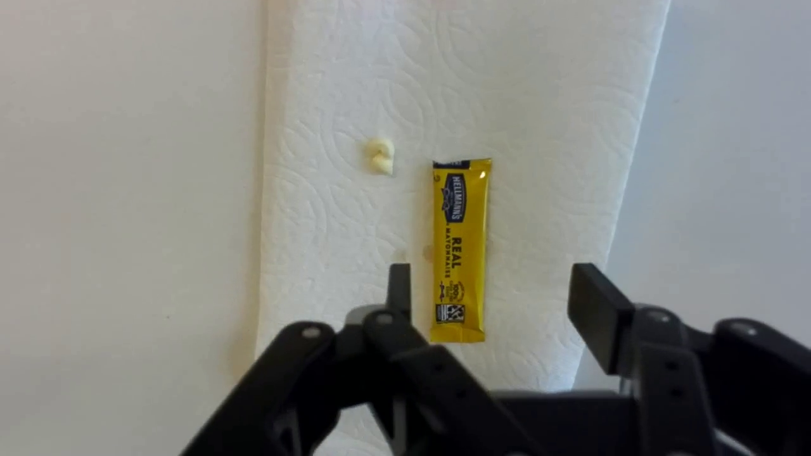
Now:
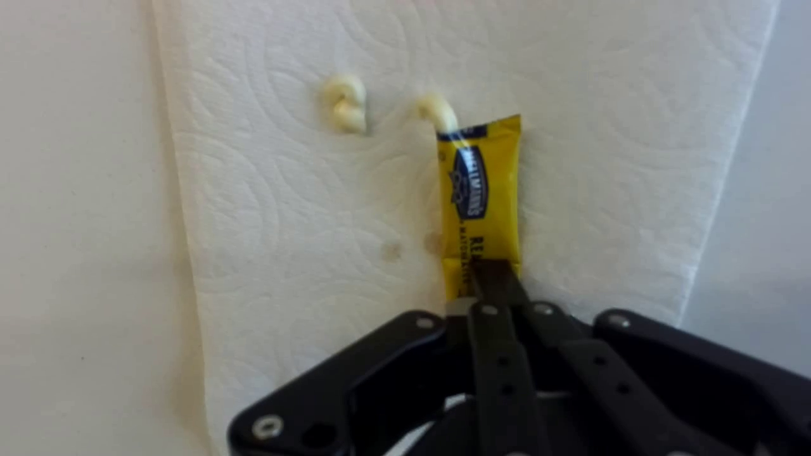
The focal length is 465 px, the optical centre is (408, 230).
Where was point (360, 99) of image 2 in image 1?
[390, 153]
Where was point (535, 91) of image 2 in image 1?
[502, 159]
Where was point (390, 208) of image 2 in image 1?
[402, 226]
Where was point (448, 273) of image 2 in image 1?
[436, 274]
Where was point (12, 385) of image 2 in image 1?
[113, 332]
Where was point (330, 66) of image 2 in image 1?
[373, 132]
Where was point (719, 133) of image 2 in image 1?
[612, 195]
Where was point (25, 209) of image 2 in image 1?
[153, 205]
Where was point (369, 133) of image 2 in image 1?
[393, 175]
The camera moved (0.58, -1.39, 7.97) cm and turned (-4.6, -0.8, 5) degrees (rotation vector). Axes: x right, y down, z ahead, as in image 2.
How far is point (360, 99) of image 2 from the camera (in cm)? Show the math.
In image 1: (390, 153)
Lens distortion: small
Without the rotation = (390, 153) rotated by (4.6, 0.8, -5) degrees = (388, 116)
Parallax in x = 388 − 360 = 28 px
Pixels from centre = 388 − 408 = -20 px
Depth = (focal length × move right − pixels from centre × move ahead) / parallax = (465 × 0.58 − (-20) × 7.97) / 28 = (269.7 − (-159.4)) / 28 = 429.1 / 28 = 15.3 cm
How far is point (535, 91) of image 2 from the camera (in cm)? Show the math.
In image 1: (502, 159)
Lens distortion: small
Without the rotation = (502, 159) rotated by (4.6, 0.8, -5) degrees = (502, 112)
Parallax in x = 502 − 535 = -33 px
Pixels from centre = 502 − 408 = 94 px
Depth = (focal length × move right − pixels from centre × move ahead) / parallax = (465 × 0.58 − 94 × 7.97) / (-33) = (269.7 − 749.18) / (-33) = -479.48 / (-33) = 14.5 cm
